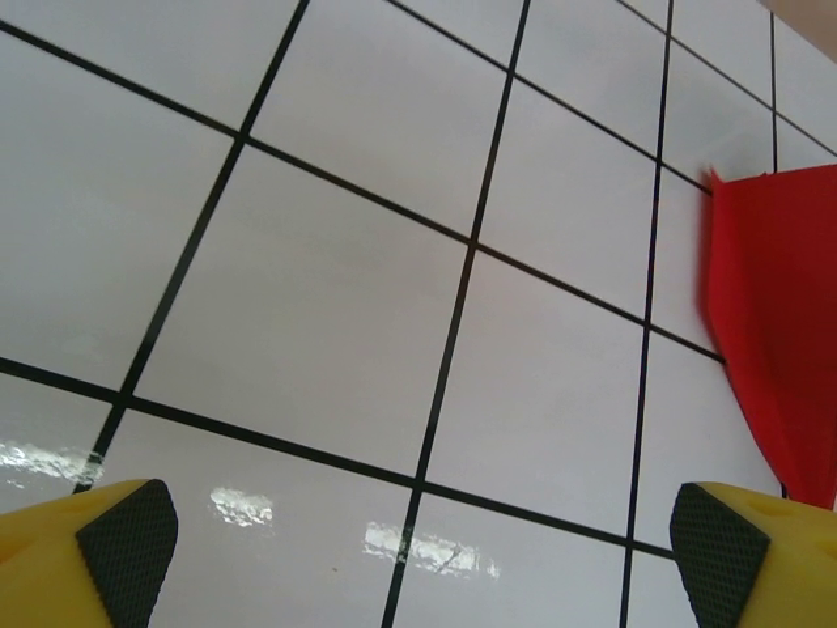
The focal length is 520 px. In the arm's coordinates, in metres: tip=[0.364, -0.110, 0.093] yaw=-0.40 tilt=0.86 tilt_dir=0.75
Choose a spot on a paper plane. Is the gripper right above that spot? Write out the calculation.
Paper plane: pixel (778, 327)
Where the gripper would land: (307, 493)
Offset right in the picture ~ 0.246 m
Offset up in the picture ~ 0.082 m
Picture right, in the arm's axes = (cos(yaw), sin(yaw)) = (cos(-0.40), sin(-0.40)) = (0.921, -0.389)
Picture up, in the arm's axes = (-sin(yaw), cos(yaw)) = (0.389, 0.921)
Move = offset right * picture right + offset up * picture up = 0.246 * (0.921, -0.389) + 0.082 * (0.389, 0.921) = (0.258, -0.020) m
Goal = tip + move = (0.364, -0.110) + (0.258, -0.020) = (0.622, -0.130) m
Distance to move = sqrt(0.258**2 + (-0.020)**2) = 0.259 m
Lined up (within 0.02 m)? 0.259 >= 0.02, so no
